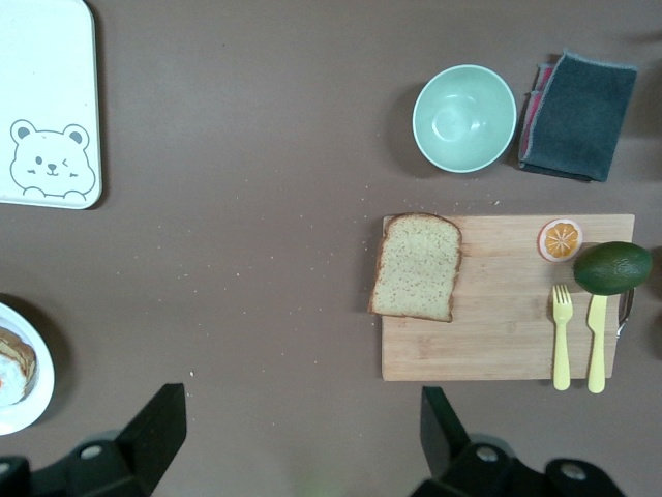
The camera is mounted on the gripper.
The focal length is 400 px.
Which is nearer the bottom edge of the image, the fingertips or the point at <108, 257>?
The fingertips are nearer the bottom of the image than the point at <108, 257>.
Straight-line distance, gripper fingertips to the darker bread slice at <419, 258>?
Looks like 37.9 cm.
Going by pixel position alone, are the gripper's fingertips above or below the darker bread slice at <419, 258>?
The gripper's fingertips appear below the darker bread slice at <419, 258> in the shot.
